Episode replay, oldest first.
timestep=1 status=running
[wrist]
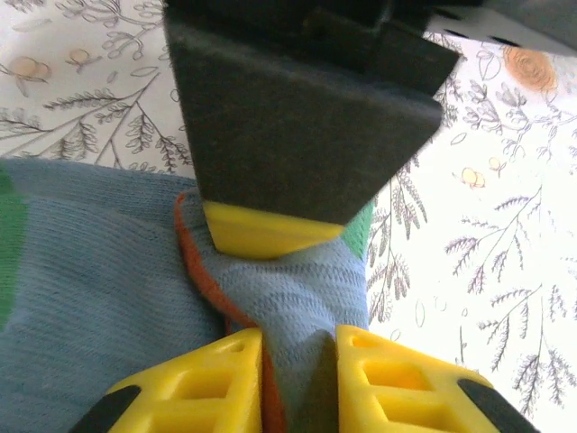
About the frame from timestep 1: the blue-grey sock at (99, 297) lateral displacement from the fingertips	6.3 cm left.
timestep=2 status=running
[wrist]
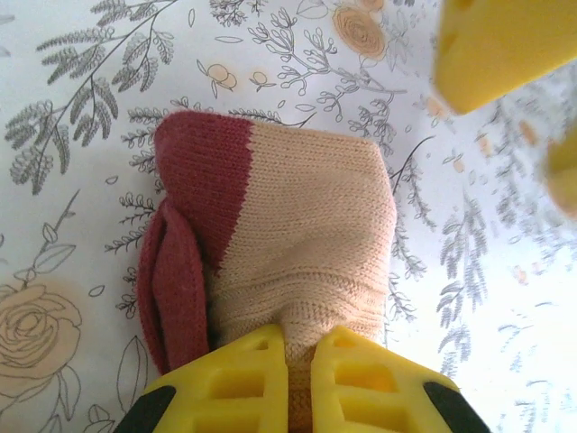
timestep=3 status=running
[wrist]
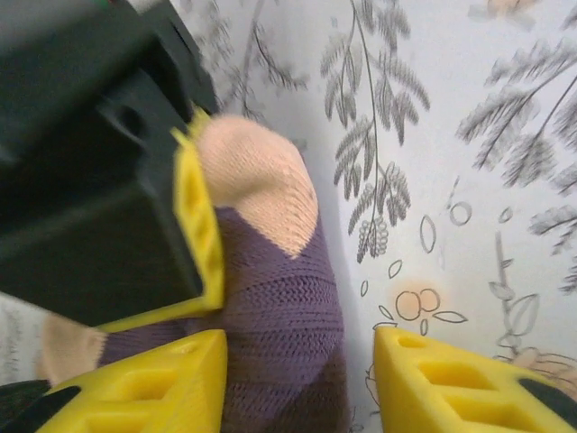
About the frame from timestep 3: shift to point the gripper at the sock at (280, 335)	0.5 cm left / 0.1 cm up.
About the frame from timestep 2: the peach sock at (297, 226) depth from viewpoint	9.0 cm.
